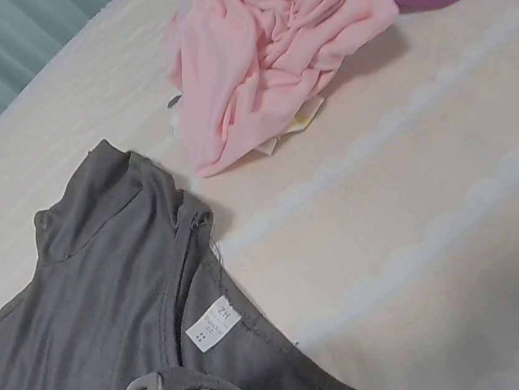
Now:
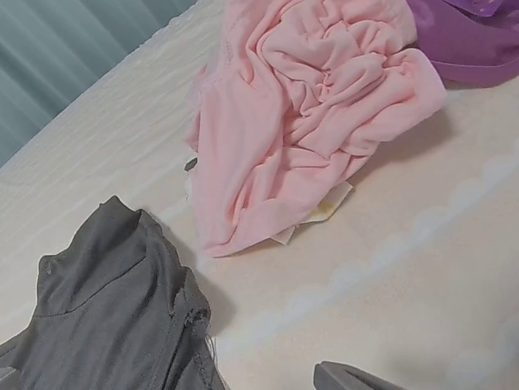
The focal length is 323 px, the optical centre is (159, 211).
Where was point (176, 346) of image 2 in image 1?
[186, 251]
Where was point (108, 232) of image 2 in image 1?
[101, 174]
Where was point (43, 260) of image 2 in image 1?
[38, 216]
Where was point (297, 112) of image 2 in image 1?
[269, 38]
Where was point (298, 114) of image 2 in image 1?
[270, 39]
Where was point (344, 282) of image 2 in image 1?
[326, 176]
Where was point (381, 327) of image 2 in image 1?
[364, 207]
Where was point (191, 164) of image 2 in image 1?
[174, 101]
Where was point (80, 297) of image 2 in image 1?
[82, 239]
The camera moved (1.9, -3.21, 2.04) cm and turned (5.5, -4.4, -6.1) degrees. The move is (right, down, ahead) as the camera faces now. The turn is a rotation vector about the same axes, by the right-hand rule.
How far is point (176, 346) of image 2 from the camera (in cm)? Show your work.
In image 1: (186, 251)
Lens distortion: too large to triangulate
Estimated depth ~ 18.8 cm
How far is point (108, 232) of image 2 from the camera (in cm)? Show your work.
In image 1: (101, 174)
Lens distortion: small
Corrected for the turn = (101, 174) rotated by (-5.5, 4.4, 6.1) degrees = (129, 201)
Disparity in y = 201 - 232 = -31 px
Pixels from centre = 201 - 211 = -10 px
Depth = (focal length * move down - pixels from centre * move ahead) / disparity = (323 * (-3.21) - (-10) * 2.04) / (-31) = (-1036.83 - (-20.4)) / (-31) = -1016.43 / (-31) = 32.8 cm
